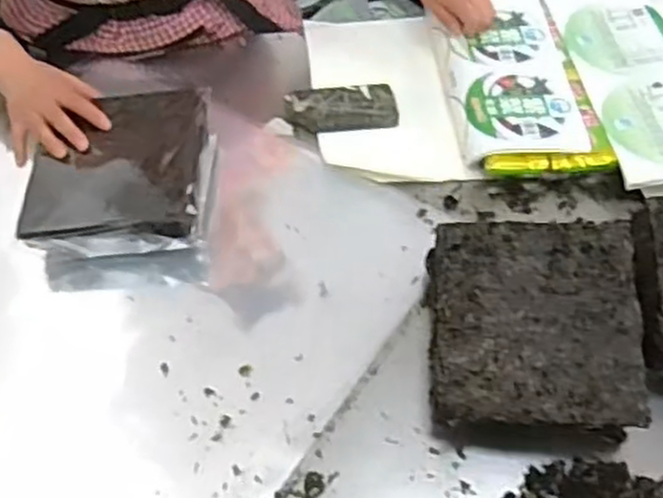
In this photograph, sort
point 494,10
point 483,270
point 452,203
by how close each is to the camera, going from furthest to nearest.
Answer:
point 494,10 > point 452,203 > point 483,270

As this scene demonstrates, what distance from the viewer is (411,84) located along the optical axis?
97.4cm

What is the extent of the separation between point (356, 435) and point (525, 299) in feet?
0.68

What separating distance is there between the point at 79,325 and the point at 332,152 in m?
0.36

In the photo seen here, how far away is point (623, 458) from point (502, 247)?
226 mm

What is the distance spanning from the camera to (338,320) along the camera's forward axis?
77.8cm

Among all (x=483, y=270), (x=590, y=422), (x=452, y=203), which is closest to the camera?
(x=590, y=422)

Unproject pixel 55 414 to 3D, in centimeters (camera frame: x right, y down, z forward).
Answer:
(-27.0, 16.2, 74.4)

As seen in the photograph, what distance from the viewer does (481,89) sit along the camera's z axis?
91.8cm

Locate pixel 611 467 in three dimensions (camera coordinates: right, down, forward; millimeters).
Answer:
(258, 201, 669)

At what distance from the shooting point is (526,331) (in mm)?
675

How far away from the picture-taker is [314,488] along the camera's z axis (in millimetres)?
675

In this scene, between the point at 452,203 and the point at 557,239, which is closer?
the point at 557,239

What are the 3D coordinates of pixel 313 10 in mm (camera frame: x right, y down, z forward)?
(-43, -589, 1835)

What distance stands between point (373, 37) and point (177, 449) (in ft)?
2.09

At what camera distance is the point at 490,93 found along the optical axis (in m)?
0.91

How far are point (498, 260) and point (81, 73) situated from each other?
0.66 m

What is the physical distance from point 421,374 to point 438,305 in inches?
2.88

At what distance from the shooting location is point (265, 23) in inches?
42.45

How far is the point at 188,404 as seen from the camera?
0.73 meters

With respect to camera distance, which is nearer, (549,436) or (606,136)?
(549,436)

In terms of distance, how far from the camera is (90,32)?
3.369 ft
